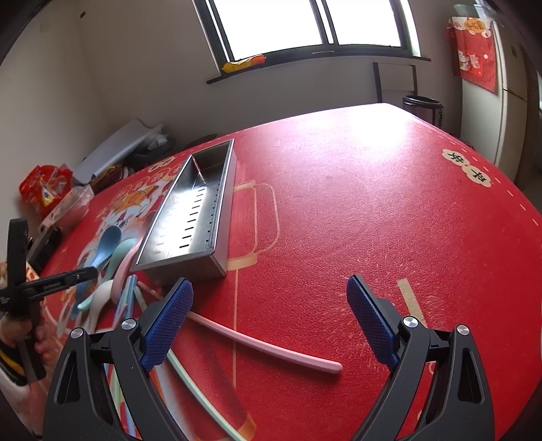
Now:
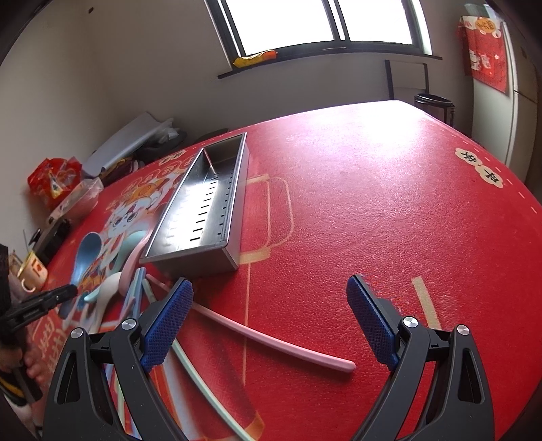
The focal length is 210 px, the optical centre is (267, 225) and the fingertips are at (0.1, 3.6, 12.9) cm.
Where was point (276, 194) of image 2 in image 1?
[262, 201]
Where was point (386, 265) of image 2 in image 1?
[371, 268]
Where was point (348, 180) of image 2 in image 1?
[333, 185]
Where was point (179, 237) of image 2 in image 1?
[168, 245]
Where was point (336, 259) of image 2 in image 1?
[321, 263]
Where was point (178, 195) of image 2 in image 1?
[167, 202]
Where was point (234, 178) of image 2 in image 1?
[222, 185]
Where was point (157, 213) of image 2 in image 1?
[147, 221]
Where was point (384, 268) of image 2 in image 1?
[369, 271]
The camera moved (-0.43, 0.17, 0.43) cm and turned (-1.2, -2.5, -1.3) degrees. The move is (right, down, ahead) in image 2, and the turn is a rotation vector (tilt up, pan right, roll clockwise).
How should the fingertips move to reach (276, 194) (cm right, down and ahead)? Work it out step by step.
In image 1: (262, 201)
Lens distortion: small
Corrected for the turn = (262, 201) rotated by (1.2, 2.5, 1.3) degrees = (272, 197)
Disparity in x = 272 - 276 = -4 px, too small to triangulate
Estimated depth ~ 25.8 cm
Right of the camera = (x - centre x) * depth / focal length = (276 - 267) * 25.8 / 210 = 1.1 cm
Down from the camera = (y - centre y) * depth / focal length = (194 - 225) * 25.8 / 210 = -3.8 cm
From the fingertips = (right, down, depth) - fingertips = (1.1, -3.8, 25.8) - (0.1, 3.6, 12.9) = (1.0, -7.4, 12.9) cm
If I closed now, would that point be between the fingertips? no
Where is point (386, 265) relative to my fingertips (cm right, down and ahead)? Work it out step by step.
In image 1: (371, 268)
Lens distortion: too large to triangulate
Estimated depth ~ 14.6 cm
Right of the camera ~ 9.6 cm
Down from the camera ~ 3.2 cm
From the fingertips = (right, down, depth) - fingertips = (9.6, 3.2, 14.6) - (0.1, 3.6, 12.9) = (9.5, -0.4, 1.7) cm
If I closed now, would that point be between the fingertips? no
